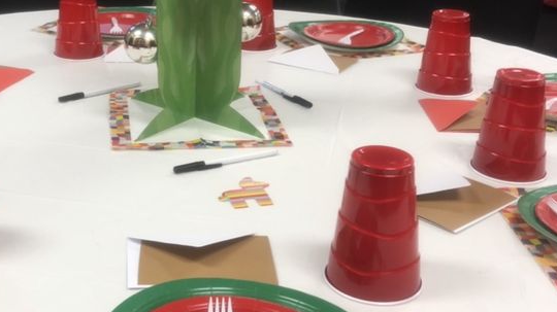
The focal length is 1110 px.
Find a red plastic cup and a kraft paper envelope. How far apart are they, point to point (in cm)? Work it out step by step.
Red plastic cup: at (378, 230), depth ≈ 96.2 cm
Kraft paper envelope: at (207, 261), depth ≈ 103.0 cm
Gap in the image plane ≈ 15.2 cm
Depth gap = 103.0 - 96.2 = 6.8 cm
Distance = √(gap in the image plane² + depth gap²) = √(15.2² + 6.8²) = 16.7 cm
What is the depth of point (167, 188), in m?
1.17
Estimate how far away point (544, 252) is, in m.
1.06
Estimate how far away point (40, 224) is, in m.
1.09
